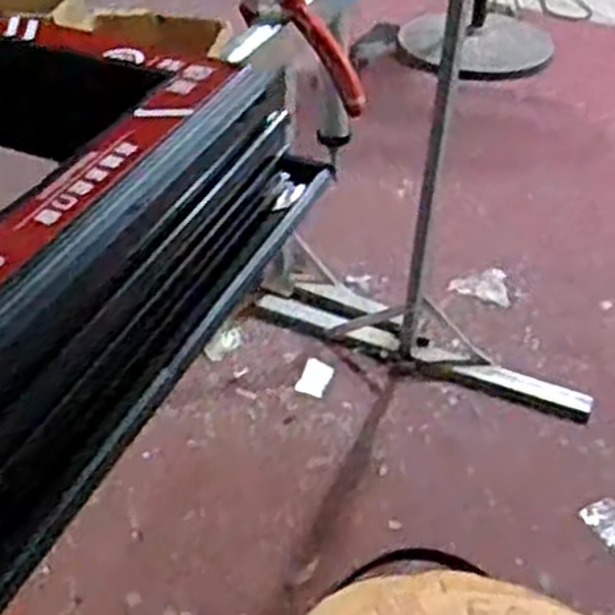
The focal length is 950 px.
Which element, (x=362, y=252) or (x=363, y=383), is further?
(x=362, y=252)

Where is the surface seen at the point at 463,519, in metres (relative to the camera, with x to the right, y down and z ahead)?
(0.231, 0.314, 1.500)

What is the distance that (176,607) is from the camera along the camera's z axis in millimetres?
1322

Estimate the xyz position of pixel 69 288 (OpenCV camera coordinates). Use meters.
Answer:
(-0.092, -0.007, 0.361)

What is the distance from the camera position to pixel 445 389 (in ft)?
5.518

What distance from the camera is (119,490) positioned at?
143.6 cm

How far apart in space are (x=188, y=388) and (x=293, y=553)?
34.7 centimetres

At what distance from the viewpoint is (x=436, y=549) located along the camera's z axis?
56.71 inches

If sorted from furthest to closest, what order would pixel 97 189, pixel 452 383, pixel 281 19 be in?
1. pixel 452 383
2. pixel 281 19
3. pixel 97 189

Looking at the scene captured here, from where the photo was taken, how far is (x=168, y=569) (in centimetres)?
136.0

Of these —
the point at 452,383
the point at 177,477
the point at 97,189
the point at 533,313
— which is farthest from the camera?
the point at 533,313

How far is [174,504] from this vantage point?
1.441m

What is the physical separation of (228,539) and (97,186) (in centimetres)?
111.2

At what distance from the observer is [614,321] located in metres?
1.888

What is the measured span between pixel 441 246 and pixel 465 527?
2.984 ft

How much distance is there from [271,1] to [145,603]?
89.3cm

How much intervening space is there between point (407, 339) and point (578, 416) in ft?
1.017

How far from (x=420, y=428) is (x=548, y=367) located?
40.4 cm

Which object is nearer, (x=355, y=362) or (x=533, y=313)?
(x=355, y=362)

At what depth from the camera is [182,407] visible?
1.574 metres

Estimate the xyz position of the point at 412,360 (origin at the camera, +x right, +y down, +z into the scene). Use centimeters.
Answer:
(18.4, 9.2, 173.0)

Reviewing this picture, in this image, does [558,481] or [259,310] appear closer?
[558,481]

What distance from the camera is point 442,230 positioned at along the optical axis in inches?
89.82
